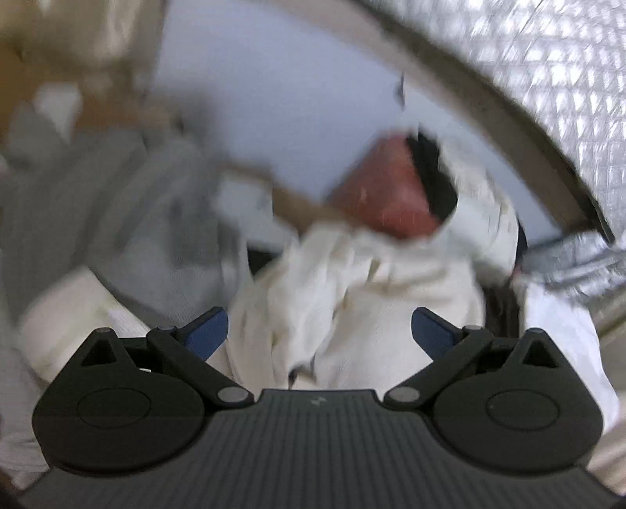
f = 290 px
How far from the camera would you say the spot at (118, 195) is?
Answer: Depth: 190 mm.
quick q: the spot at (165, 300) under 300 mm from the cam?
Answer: Yes
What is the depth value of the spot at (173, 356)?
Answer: Depth: 75 mm.
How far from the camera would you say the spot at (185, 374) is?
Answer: Its depth is about 68 mm.
